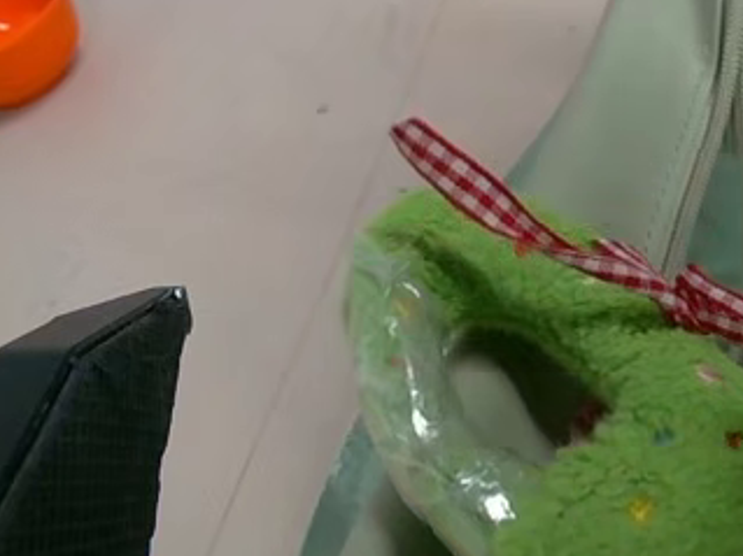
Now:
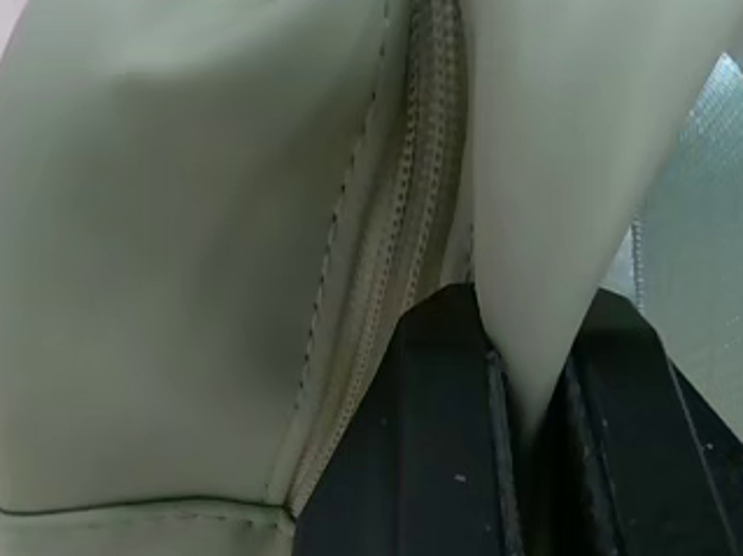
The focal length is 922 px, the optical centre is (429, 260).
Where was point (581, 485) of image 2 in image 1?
on the gripper
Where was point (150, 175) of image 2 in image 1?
out of view
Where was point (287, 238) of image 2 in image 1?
out of view
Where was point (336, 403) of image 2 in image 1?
out of view
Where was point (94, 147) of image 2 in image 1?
out of view
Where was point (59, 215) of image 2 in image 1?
out of view
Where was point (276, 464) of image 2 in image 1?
out of view
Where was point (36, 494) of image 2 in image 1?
out of view
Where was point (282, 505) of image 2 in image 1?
out of view
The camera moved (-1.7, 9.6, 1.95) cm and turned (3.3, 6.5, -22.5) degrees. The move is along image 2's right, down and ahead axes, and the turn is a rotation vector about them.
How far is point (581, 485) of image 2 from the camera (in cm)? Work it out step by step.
Same point in image 1: it moves with the camera, so can't triangulate
Depth by eye: about 6.5 cm
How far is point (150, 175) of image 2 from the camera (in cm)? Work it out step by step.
Same point in image 1: out of view, so can't triangulate
Depth by eye: about 9.2 cm
